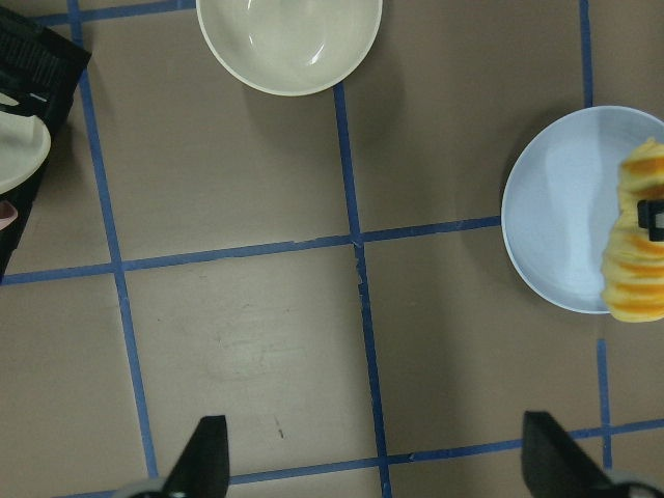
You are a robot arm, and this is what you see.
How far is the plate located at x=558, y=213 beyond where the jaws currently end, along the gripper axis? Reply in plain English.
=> Projected onto the approach axis, the distance from the fingertips to the plate located at x=558, y=213 comes to 33.4 centimetres.
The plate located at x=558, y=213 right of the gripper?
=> yes
